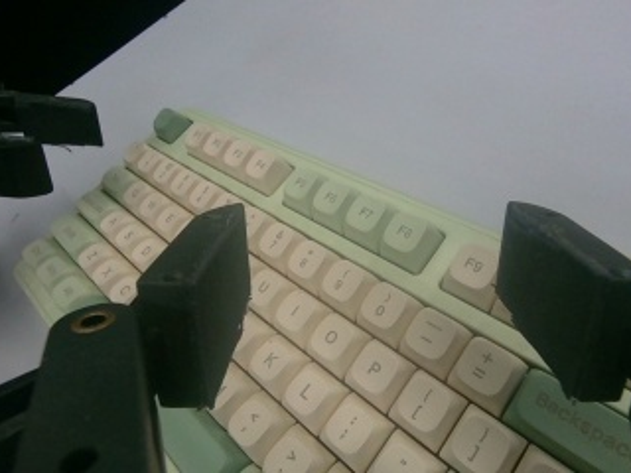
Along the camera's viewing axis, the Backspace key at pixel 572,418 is 4.2 in out.
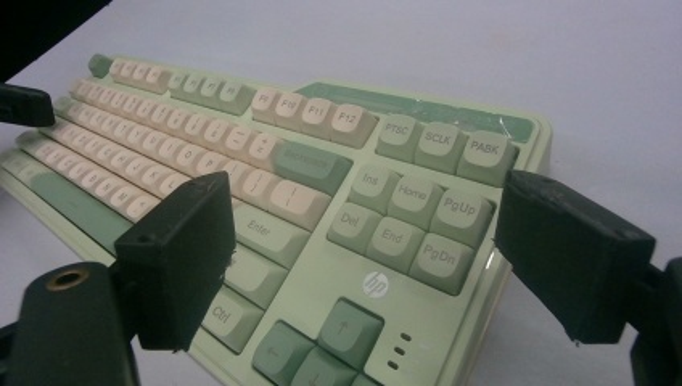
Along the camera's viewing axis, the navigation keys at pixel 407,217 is 5.4 in out.
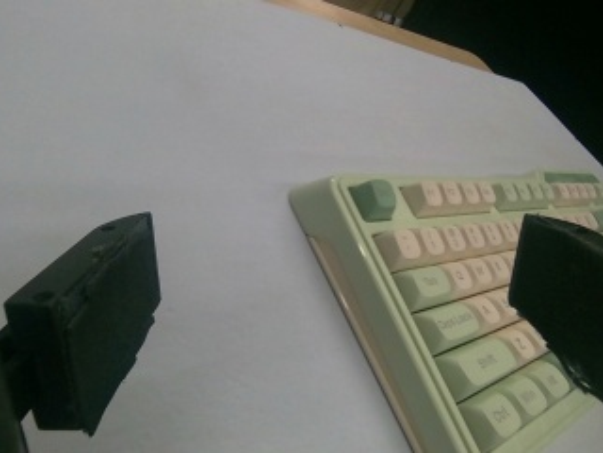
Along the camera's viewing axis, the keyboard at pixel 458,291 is 7.5 in out.
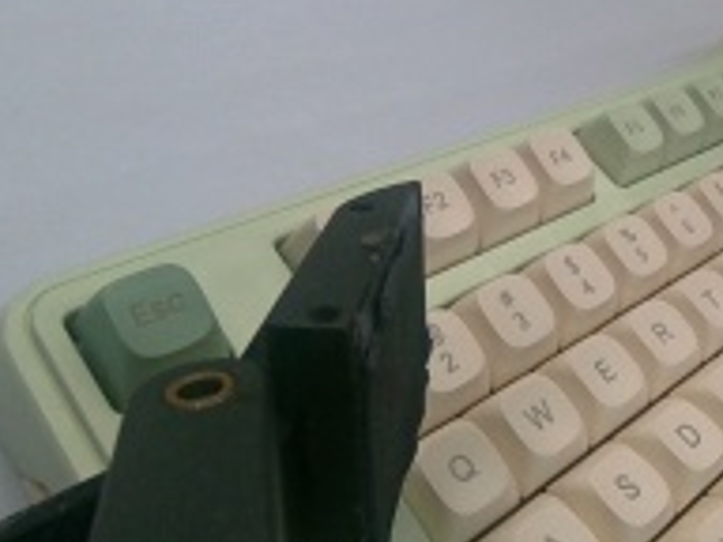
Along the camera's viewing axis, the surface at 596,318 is 6.3 in out.
